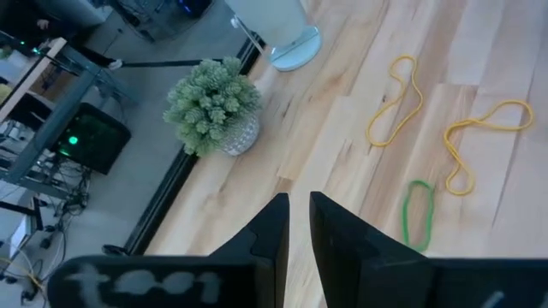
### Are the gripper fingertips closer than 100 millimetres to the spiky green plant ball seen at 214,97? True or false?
false

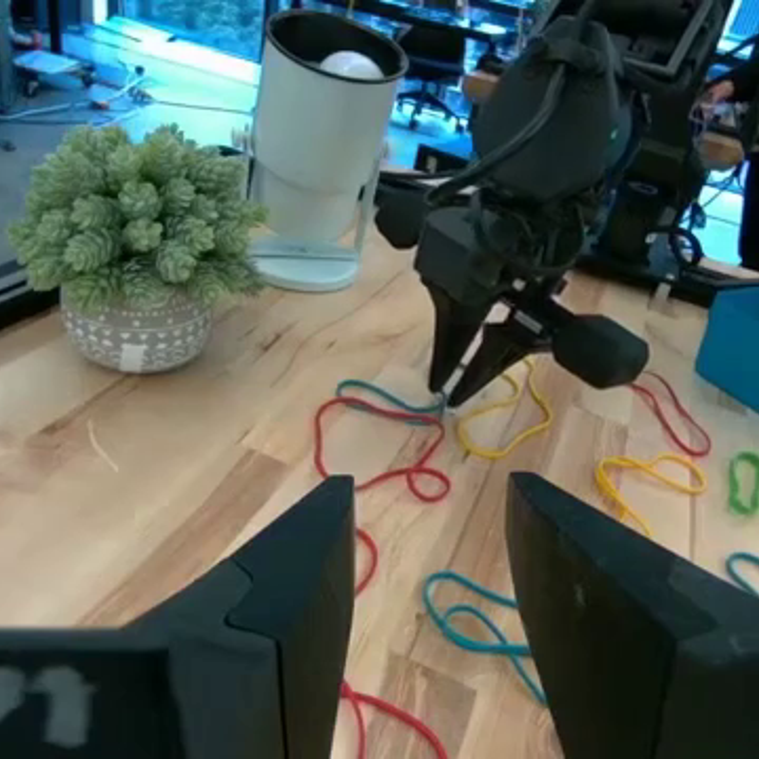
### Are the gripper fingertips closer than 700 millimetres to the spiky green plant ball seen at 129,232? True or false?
true

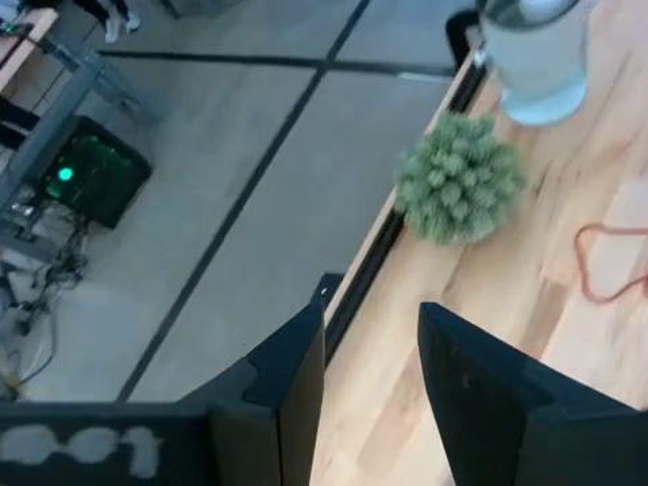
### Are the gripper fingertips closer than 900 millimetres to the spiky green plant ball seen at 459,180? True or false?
true

